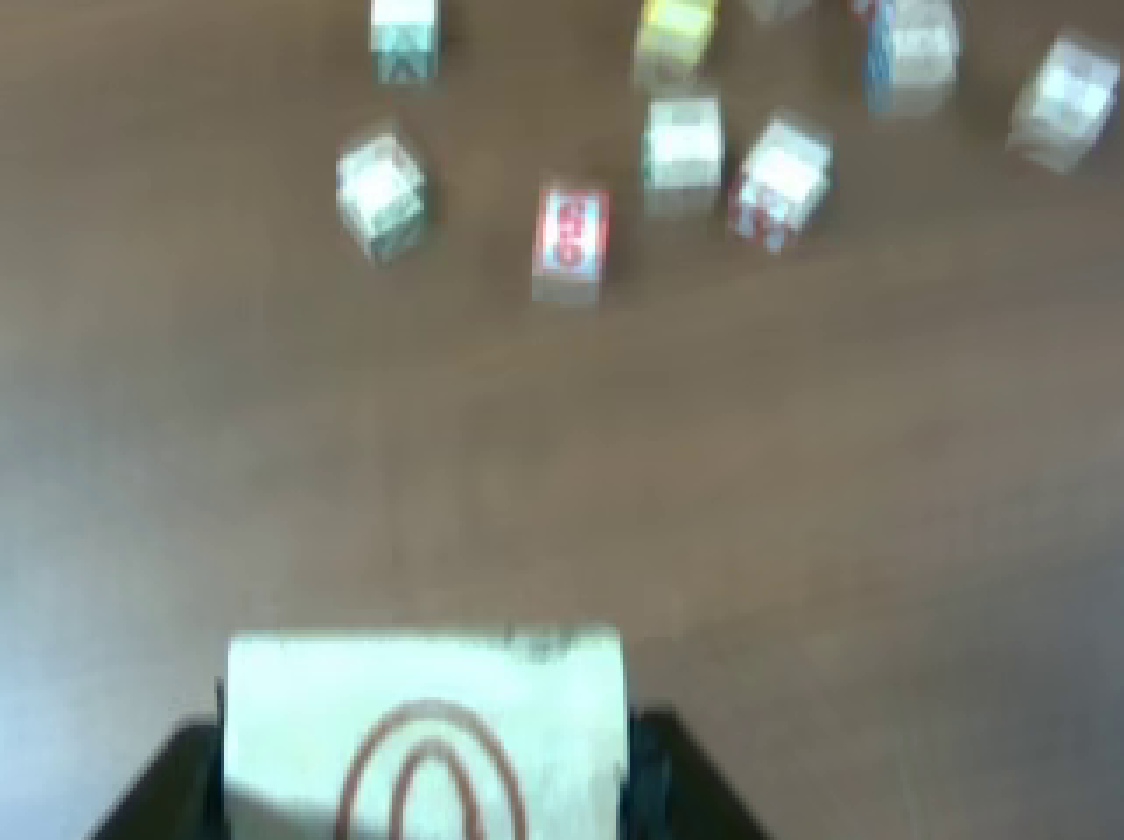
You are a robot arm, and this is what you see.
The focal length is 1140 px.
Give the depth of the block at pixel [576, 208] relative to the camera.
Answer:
The block at pixel [576, 208] lies at roughly 49.2 centimeters from the camera.
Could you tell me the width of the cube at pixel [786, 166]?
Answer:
The cube at pixel [786, 166] has a width of 3.6 centimeters.
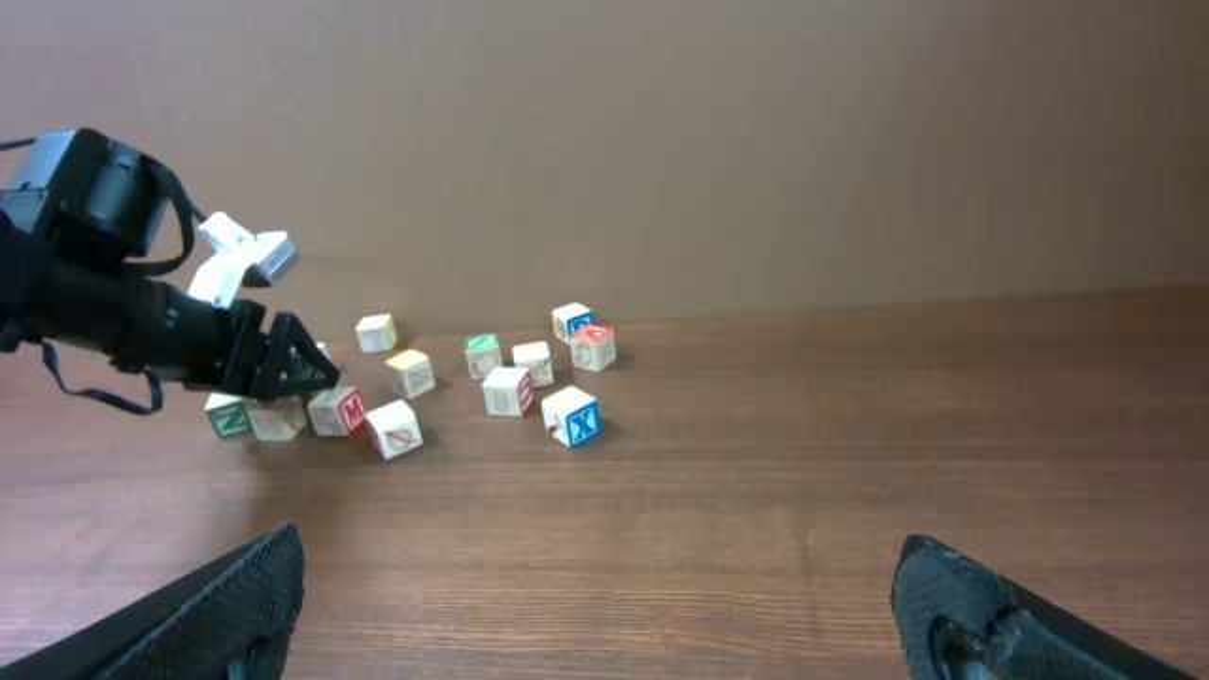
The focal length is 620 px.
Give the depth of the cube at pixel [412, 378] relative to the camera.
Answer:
The cube at pixel [412, 378] lies at roughly 54.3 centimeters from the camera.
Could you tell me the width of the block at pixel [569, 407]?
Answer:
The block at pixel [569, 407] has a width of 3.9 centimeters.
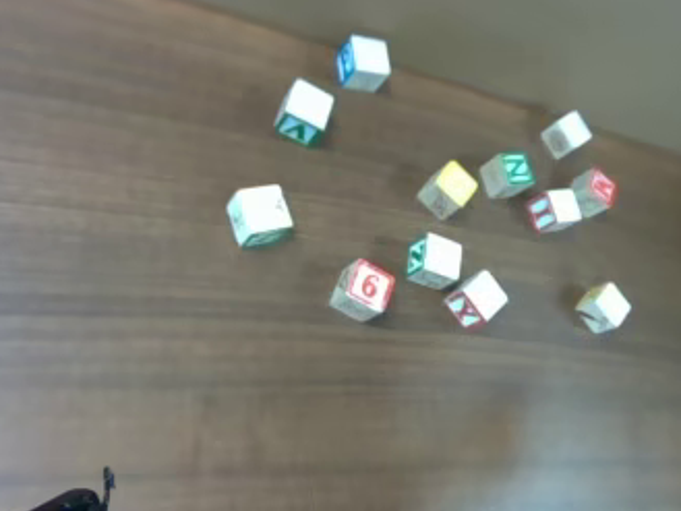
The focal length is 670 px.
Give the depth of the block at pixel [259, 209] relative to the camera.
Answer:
The block at pixel [259, 209] lies at roughly 43.4 centimeters from the camera.
